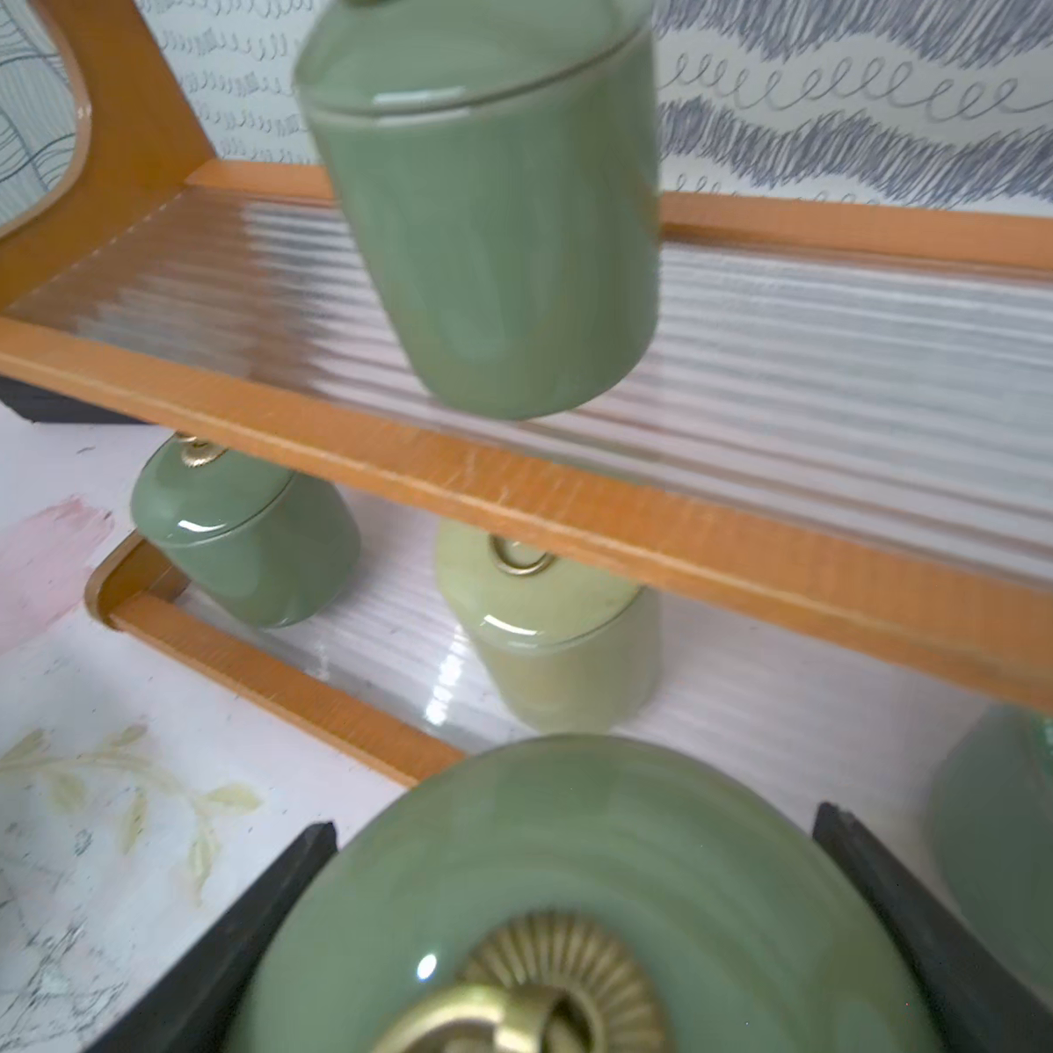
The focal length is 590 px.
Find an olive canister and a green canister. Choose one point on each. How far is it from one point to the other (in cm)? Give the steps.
Olive canister: pixel (478, 107), depth ≈ 10.2 cm
Green canister: pixel (560, 624), depth ≈ 18.1 cm
Difference across the image ≈ 9.8 cm
Depth difference = 18.1 - 10.2 = 7.9 cm
Total distance = sqrt(difference across the image^2 + depth difference^2) = sqrt(9.8^2 + 7.9^2) = 12.6 cm
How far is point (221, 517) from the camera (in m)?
0.241
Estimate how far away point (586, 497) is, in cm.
13.5
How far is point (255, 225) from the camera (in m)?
0.259
